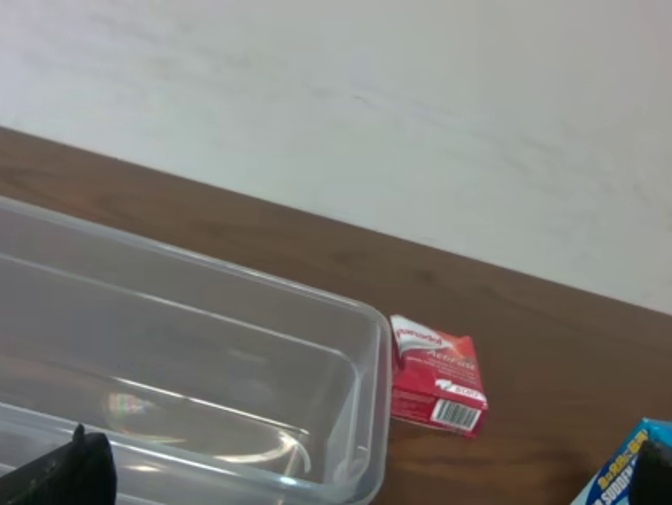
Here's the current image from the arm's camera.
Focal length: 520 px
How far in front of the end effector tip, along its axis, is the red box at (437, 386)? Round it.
23 centimeters along the approach axis.
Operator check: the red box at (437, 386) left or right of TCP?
I'm going with right.
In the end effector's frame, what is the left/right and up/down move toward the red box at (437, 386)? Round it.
Go 4 centimeters right and 14 centimeters down.
